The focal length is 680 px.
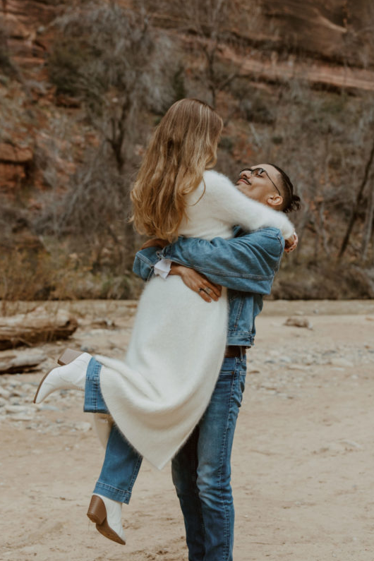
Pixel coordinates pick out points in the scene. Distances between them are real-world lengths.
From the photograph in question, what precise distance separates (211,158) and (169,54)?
66.4ft

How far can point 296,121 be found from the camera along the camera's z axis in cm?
2586

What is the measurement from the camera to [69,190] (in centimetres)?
1956

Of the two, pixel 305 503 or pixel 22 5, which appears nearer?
pixel 305 503

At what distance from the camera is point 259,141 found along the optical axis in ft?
81.7

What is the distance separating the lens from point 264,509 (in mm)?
3901

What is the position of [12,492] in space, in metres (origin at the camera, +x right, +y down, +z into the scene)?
(-1.10, 1.33, 4.26)

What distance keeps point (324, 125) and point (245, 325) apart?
88.9 feet

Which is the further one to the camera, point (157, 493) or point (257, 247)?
point (157, 493)

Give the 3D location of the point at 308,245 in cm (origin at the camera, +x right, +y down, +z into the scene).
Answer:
(458, -133, 2561)

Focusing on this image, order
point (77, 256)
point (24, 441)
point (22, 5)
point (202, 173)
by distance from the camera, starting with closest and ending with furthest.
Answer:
1. point (202, 173)
2. point (24, 441)
3. point (77, 256)
4. point (22, 5)

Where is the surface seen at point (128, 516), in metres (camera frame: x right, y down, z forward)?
(-0.33, 1.34, 3.84)

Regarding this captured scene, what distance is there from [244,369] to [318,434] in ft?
11.0

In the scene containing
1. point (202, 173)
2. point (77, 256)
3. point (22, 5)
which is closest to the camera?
point (202, 173)

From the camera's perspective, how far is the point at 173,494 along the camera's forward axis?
4.26 metres

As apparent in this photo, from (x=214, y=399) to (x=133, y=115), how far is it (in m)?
17.6

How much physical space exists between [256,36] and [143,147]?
1280 cm

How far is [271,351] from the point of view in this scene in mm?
9283

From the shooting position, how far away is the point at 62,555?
3.28 meters

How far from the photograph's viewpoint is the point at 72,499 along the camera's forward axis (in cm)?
412

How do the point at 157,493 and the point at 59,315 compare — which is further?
the point at 59,315

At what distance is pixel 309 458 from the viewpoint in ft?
16.3

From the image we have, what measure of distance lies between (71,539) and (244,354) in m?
1.64
